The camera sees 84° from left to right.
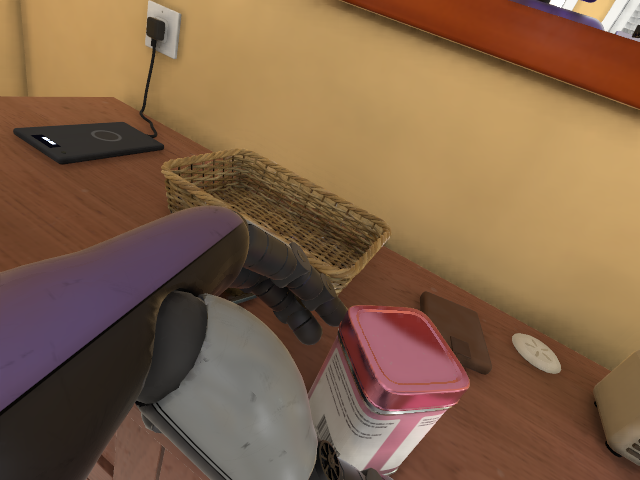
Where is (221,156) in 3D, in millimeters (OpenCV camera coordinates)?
(-154, -130, 558)

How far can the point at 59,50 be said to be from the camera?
880 millimetres

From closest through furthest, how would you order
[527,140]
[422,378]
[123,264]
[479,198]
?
[123,264] → [422,378] → [527,140] → [479,198]

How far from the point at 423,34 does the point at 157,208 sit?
1.503 feet

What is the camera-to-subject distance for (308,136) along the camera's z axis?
659mm

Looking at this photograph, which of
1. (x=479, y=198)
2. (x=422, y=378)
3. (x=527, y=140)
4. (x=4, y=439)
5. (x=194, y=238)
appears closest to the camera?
(x=4, y=439)

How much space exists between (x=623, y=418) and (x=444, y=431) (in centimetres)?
20.9

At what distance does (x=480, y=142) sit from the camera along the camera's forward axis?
536 mm

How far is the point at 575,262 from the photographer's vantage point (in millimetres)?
533

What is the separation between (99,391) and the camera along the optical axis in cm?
8.8

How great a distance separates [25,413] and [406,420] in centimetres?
22.1

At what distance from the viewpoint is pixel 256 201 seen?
598mm

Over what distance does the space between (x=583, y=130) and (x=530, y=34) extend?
145mm

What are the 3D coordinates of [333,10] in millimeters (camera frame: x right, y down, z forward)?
(21, -365, 567)

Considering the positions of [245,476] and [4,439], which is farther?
[245,476]

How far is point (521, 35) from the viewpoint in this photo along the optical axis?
17.87 inches

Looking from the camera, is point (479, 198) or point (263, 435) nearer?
point (263, 435)

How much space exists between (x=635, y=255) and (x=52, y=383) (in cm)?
65.1

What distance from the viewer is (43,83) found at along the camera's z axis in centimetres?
95.0

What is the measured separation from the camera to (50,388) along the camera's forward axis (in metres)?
0.08

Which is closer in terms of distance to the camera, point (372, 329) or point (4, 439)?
point (4, 439)

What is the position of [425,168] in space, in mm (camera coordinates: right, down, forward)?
(173, -117, 585)

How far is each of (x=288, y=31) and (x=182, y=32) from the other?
243mm
